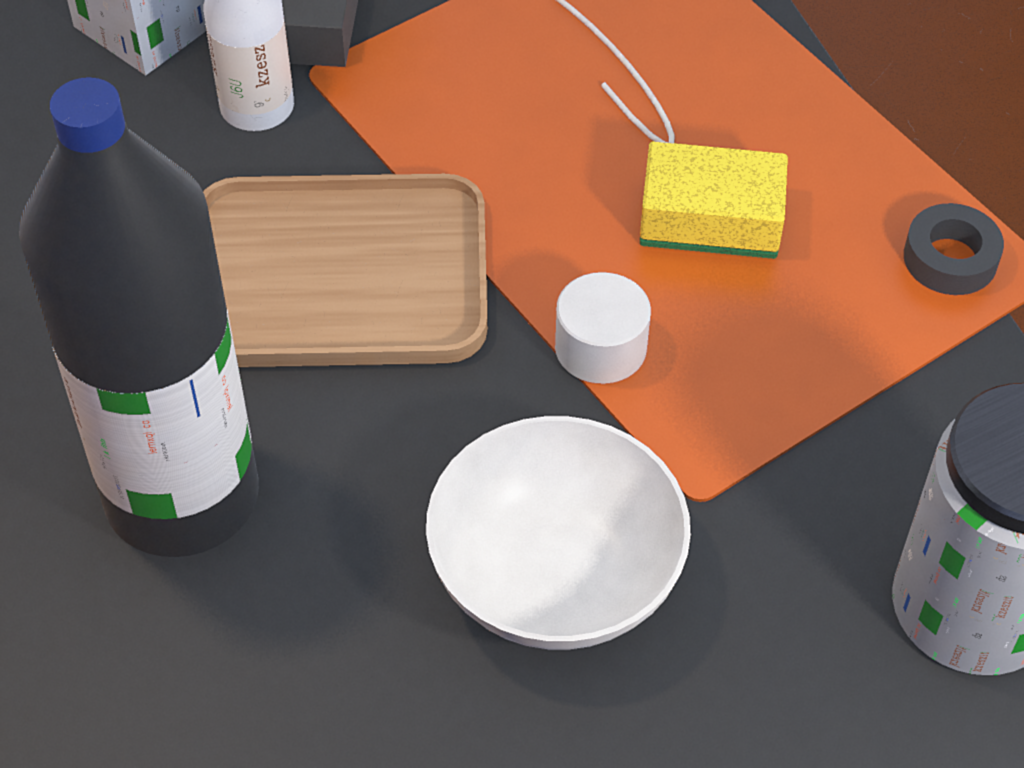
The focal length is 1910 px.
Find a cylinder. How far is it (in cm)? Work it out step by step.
Position in the image: (602, 327)
Edge pixels: (600, 382), (604, 273)
Size in pixels = √((604 - 600)² + (382 - 273)²) = 109 px
True size ≈ 6.4 cm
Depth = focal length × true size / size in pixels = 1910 × 6.4 / 109 = 112.1 cm
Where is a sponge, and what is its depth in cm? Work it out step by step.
Position in the image: (714, 200)
Edge pixels: (644, 193), (784, 206)
Size in pixels = √((784 - 644)² + (206 - 193)²) = 141 px
True size ≈ 8.5 cm
Depth = focal length × true size / size in pixels = 1910 × 8.5 / 141 = 115.1 cm
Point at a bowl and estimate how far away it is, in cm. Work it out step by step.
Position in the image: (558, 531)
Edge pixels: (426, 532), (689, 532)
Size in pixels = 689 - 426 = 263 px
True size ≈ 14.0 cm
Depth = focal length × true size / size in pixels = 1910 × 14.0 / 263 = 101.7 cm
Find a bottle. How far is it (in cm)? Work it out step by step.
Position in the image: (140, 329)
Edge pixels: (52, 342), (222, 289)
Size in pixels = √((222 - 52)² + (342 - 289)²) = 178 px
True size ≈ 8.5 cm
Depth = focal length × true size / size in pixels = 1910 × 8.5 / 178 = 91.2 cm
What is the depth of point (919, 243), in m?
1.163
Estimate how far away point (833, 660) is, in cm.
102.0
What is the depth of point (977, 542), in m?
0.918
